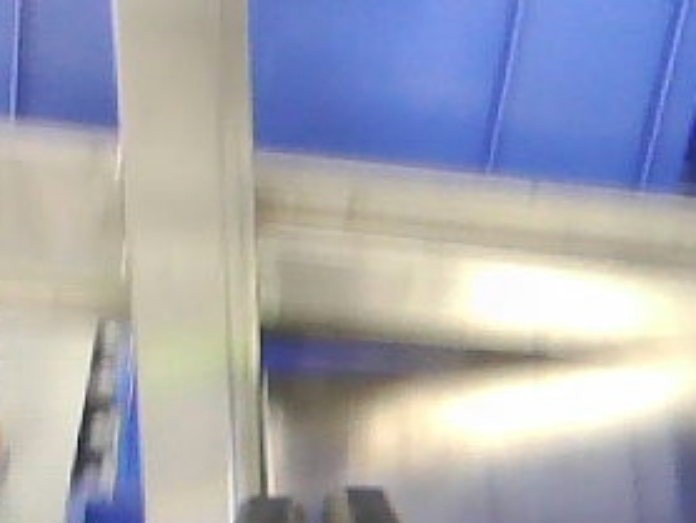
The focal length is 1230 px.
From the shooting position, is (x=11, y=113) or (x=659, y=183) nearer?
(x=11, y=113)

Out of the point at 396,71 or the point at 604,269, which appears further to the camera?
the point at 396,71

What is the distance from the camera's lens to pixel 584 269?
663mm

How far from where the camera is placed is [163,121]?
583mm

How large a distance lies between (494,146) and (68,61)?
261 millimetres

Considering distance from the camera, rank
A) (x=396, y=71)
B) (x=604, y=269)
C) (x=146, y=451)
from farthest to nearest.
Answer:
(x=396, y=71)
(x=604, y=269)
(x=146, y=451)

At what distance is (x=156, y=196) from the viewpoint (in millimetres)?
594

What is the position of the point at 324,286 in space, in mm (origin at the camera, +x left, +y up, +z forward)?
(12, -13, 633)

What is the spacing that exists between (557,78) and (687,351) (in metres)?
0.19

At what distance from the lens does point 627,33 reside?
746 millimetres

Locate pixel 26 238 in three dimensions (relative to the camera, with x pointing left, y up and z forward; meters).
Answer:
(0.168, 0.012, 0.640)

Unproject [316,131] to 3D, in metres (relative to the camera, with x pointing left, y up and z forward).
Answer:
(0.019, 0.079, 0.749)

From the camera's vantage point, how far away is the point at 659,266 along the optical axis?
26.93 inches

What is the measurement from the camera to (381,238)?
0.65 m

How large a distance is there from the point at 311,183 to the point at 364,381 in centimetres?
11.5

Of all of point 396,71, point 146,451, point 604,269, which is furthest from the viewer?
point 396,71

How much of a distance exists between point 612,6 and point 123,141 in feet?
1.05

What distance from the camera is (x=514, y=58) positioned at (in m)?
0.74

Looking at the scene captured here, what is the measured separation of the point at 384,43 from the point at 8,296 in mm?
262

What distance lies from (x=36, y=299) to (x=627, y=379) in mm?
315

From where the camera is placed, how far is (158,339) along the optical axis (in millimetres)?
615

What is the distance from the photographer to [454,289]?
2.113 ft

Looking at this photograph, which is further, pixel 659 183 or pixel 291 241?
pixel 659 183
